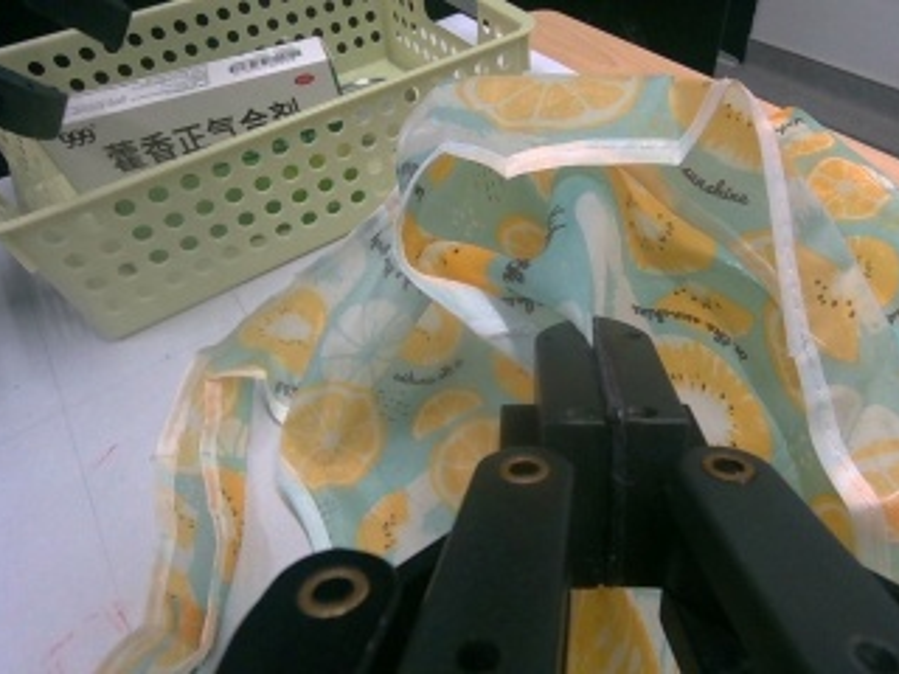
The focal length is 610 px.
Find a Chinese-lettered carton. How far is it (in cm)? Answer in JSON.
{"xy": [141, 122], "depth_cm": 29.0}
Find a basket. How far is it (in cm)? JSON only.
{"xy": [147, 245], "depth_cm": 29.1}
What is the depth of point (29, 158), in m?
0.393
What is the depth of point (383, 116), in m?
0.320
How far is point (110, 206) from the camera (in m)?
0.269
